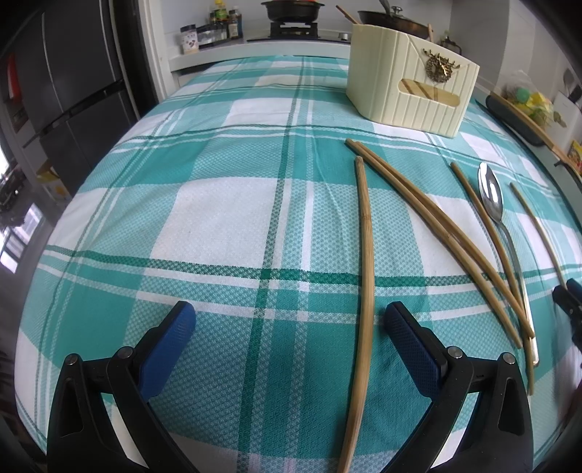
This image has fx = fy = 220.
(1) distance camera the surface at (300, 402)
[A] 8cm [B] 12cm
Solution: [A]
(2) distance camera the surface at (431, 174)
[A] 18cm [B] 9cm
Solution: [A]
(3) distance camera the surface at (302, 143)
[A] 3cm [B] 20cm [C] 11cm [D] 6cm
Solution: [B]
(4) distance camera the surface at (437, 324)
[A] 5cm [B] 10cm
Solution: [B]
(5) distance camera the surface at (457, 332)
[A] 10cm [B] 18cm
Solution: [A]
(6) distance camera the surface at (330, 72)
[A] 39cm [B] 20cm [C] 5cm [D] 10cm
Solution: [A]
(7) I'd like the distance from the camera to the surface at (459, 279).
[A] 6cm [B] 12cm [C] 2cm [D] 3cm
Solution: [B]
